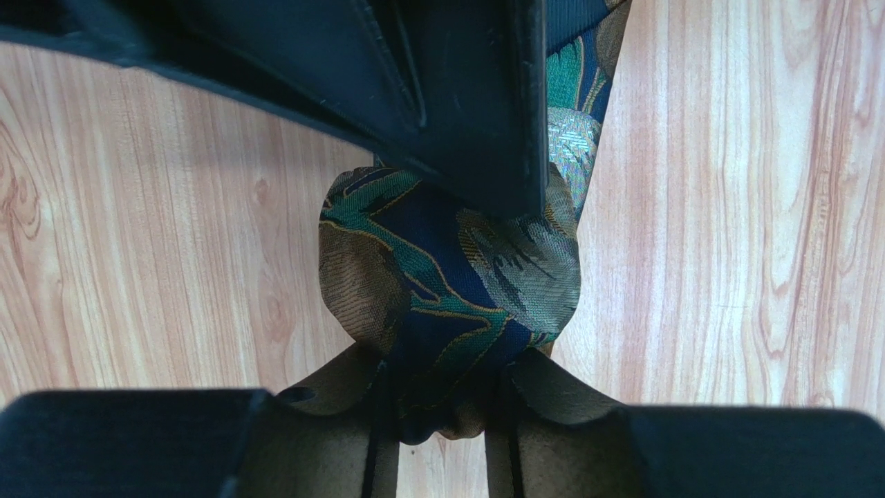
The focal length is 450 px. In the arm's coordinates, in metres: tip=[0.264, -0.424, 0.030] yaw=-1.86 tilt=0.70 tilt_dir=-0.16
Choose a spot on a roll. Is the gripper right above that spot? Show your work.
Roll: pixel (447, 270)
Spot straight below the gripper: (446, 310)
Error right in the picture: about 0.006 m
Error up in the picture: about 0.025 m
Picture right, in the arm's axes = (cos(yaw), sin(yaw)) = (cos(-1.86), sin(-1.86)) = (-0.285, -0.958)
Picture up, in the arm's axes = (-sin(yaw), cos(yaw)) = (0.958, -0.285)
Move = error right * picture right + error up * picture up = 0.006 * (-0.285, -0.958) + 0.025 * (0.958, -0.285) = (0.022, -0.013) m
Goal = tip + move = (0.264, -0.424) + (0.022, -0.013) = (0.286, -0.437) m
Length of the move = sqrt(0.022^2 + (-0.013)^2) = 0.026 m
Lined up (within 0.02 m)? 0.026 >= 0.02, so no
